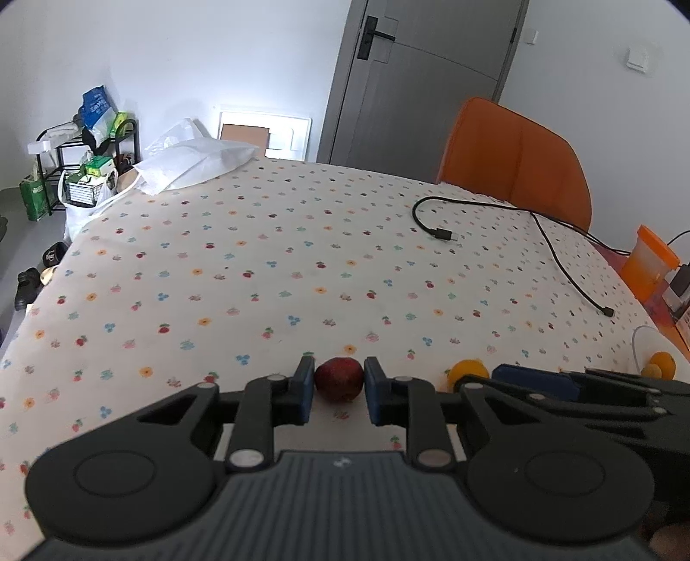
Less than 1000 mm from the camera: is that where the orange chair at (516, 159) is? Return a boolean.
True
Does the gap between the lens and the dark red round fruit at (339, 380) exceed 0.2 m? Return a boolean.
False
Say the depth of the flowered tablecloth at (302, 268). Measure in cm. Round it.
Depth: 24 cm.
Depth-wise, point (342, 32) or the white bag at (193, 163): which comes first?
The white bag at (193, 163) sits closer.
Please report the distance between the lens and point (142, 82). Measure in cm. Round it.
About 114 cm.
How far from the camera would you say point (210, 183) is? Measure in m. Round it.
About 0.31 m from the camera.
